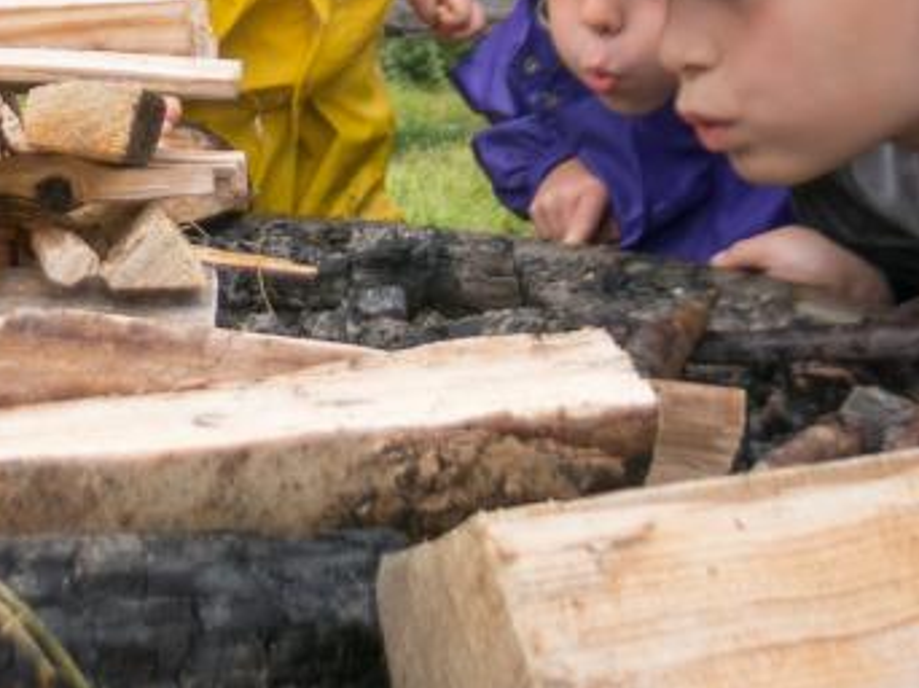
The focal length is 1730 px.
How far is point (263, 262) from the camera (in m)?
0.809
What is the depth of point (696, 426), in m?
0.615
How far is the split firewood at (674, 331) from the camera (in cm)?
69.9
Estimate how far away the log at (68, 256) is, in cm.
69.3
